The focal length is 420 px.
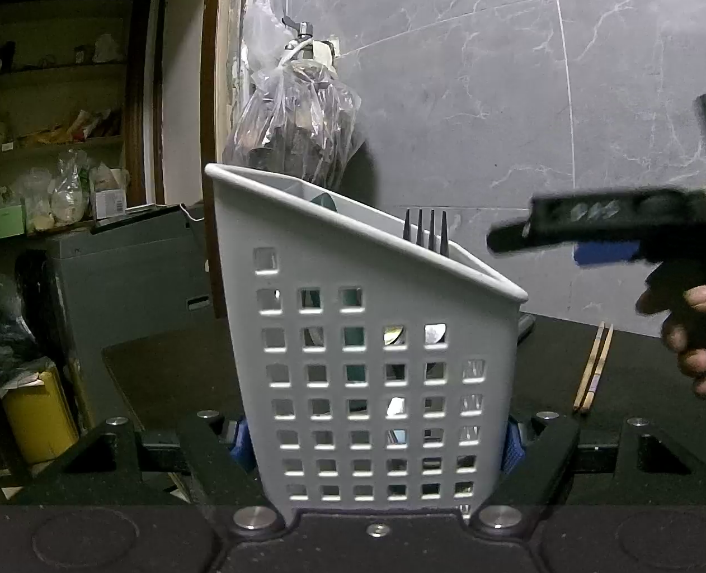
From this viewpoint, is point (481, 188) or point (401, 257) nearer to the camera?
point (401, 257)

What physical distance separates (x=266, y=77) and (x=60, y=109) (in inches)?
62.30

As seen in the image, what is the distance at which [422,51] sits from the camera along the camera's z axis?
0.591 metres

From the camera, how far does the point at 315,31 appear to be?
764 millimetres

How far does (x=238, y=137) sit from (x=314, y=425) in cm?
56.1

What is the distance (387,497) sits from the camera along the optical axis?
10.3cm

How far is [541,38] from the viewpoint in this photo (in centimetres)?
44.6

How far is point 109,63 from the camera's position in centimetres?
154.3

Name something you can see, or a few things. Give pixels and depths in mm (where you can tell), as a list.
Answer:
- clear plastic bag (295, 123)
- white utensil basket (368, 358): 95 mm
- dark fork (432, 234)

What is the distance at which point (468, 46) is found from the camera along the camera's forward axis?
53.0cm

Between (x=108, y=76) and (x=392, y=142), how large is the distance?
1.728 metres

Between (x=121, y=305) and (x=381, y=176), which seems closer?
(x=381, y=176)

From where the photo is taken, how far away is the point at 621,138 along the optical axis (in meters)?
0.405

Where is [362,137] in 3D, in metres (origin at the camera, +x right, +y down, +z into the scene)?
(0.014, -0.247, 0.667)

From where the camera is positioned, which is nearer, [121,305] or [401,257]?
[401,257]

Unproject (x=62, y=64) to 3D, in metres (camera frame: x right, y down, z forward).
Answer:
(-1.375, -1.041, 1.400)

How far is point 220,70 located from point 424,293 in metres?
0.906

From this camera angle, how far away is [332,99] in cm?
60.3
